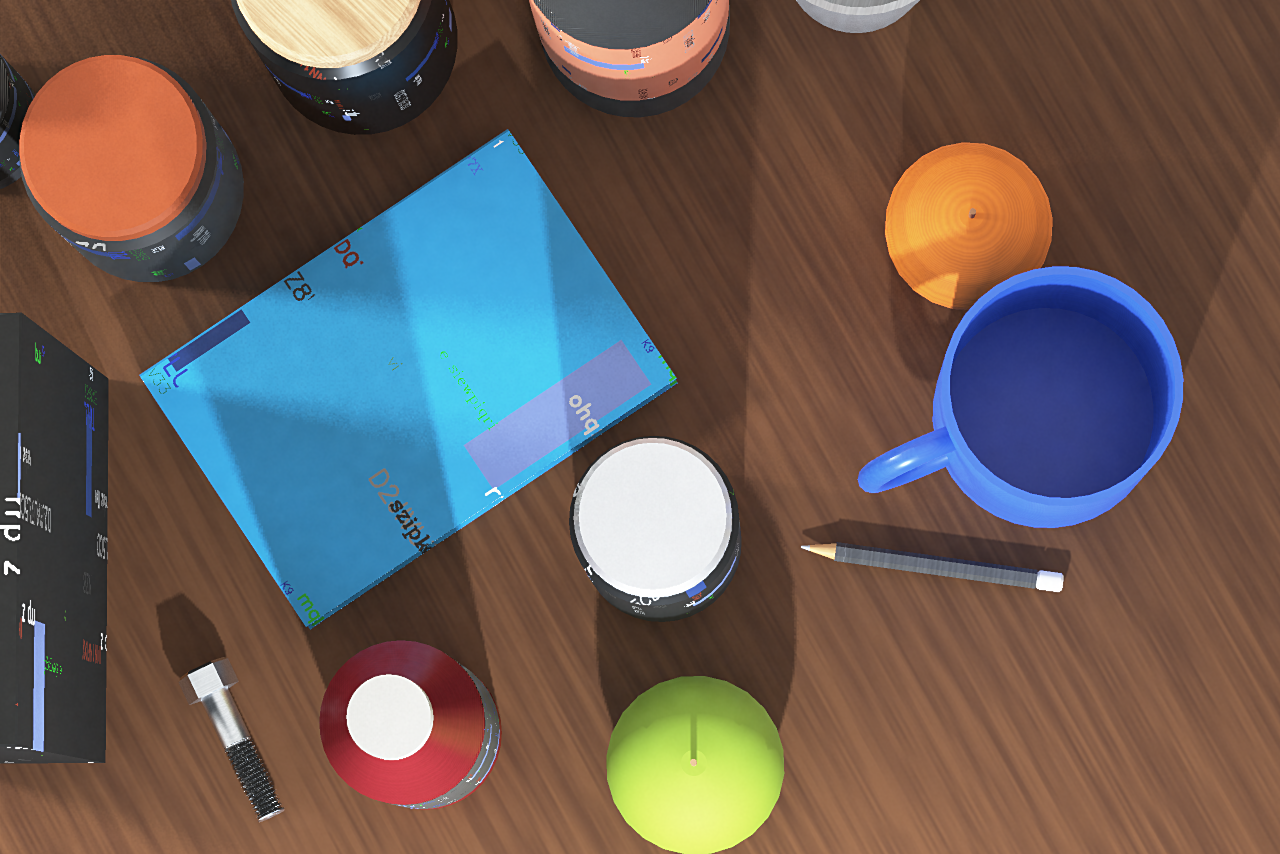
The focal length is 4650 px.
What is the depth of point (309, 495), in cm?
182.1
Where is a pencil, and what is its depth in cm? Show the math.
Pixel: (940, 566)
Opposite edges: (801, 546), (1062, 583)
Apparent span = sqrt((1062 - 801)**2 + (583 - 546)**2) = 264 px
Physical span ~ 10.3 cm
Depth = focal length * physical span / apparent span = 4650 * 10.3 / 264 = 181.4 cm
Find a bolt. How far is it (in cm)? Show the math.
Pixel: (231, 730)
Opposite edges: (201, 666), (272, 816)
Apparent span = sqrt((272 - 201)**2 + (816 - 666)**2) = 166 px
Physical span ~ 6.5 cm
Depth = focal length * physical span / apparent span = 4650 * 6.5 / 166 = 182.1 cm
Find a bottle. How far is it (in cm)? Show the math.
Pixel: (410, 726)
Opposite edges: (374, 799), (446, 654)
Apparent span = sqrt((446 - 374)**2 + (799 - 654)**2) = 162 px
Physical span ~ 5.9 cm
Depth = focal length * physical span / apparent span = 4650 * 5.9 / 162 = 169.4 cm
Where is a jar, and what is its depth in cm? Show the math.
Pixel: (131, 168)
Opposite edges: (55, 230), (206, 106)
Apparent span = sqrt((206 - 55)**2 + (230 - 106)**2) = 195 px
Physical span ~ 7.3 cm
Depth = focal length * physical span / apparent span = 4650 * 7.3 / 195 = 174.1 cm
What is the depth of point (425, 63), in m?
1.775
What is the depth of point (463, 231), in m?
1.829
